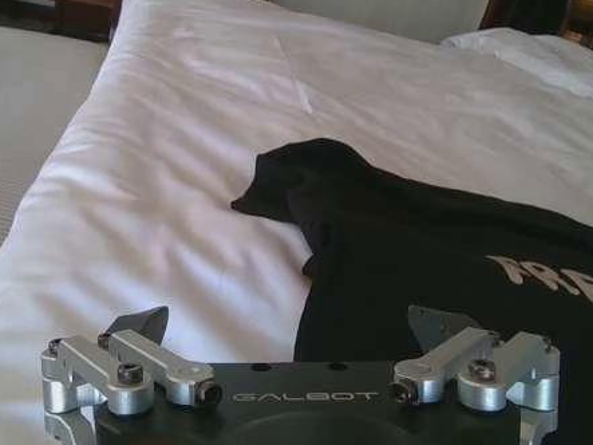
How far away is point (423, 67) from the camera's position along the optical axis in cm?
116.6

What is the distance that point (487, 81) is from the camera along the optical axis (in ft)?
3.883

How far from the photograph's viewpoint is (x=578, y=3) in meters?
2.427

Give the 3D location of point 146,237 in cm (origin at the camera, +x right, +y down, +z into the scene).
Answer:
(-11.4, 1.2, 39.6)

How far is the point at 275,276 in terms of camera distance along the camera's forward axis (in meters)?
0.390

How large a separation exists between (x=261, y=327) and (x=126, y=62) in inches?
23.99

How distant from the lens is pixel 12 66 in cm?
111.4

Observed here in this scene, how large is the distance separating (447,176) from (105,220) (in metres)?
0.426

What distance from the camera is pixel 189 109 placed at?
0.655 meters

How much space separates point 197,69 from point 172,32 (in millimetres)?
216

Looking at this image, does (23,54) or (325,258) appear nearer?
(325,258)

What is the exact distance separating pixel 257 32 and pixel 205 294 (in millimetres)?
872

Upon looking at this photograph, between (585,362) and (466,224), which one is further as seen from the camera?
(466,224)

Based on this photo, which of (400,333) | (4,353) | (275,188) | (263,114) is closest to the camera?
(4,353)

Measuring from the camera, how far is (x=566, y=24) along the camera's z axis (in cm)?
253.6

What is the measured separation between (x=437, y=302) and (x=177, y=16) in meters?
0.962

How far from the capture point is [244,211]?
0.458m

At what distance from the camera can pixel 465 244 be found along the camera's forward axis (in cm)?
49.0

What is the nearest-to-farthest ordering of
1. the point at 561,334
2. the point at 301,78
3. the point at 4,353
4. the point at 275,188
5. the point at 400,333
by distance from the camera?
the point at 4,353 < the point at 400,333 < the point at 561,334 < the point at 275,188 < the point at 301,78

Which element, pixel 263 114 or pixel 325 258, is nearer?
pixel 325 258

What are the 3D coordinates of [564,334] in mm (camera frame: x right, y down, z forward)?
(197, 82, 408)

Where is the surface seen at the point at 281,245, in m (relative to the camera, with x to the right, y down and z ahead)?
(-0.012, 0.018, 0.422)

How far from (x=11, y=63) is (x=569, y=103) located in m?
1.224
